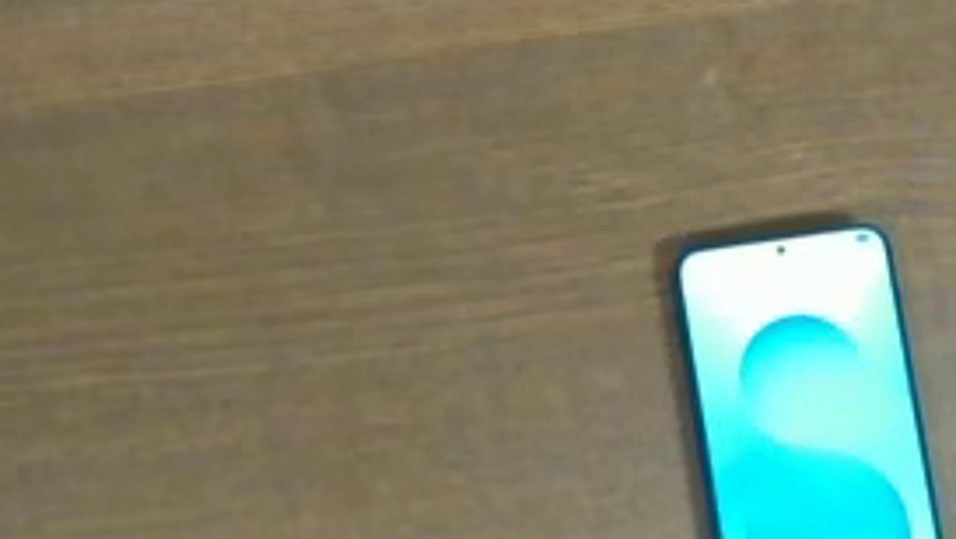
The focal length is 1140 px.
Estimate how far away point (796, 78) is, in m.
0.42
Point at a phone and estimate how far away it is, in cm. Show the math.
Position in the image: (789, 299)
Endpoints: (704, 484), (925, 446)
Apparent span = sqrt((925 - 704)^2 + (484 - 446)^2) = 224 px
True span: about 7.7 cm
Depth = focal length * true span / apparent span = 1140 * 7.7 / 224 = 39.2 cm
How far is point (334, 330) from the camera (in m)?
0.41
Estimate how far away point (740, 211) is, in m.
0.41
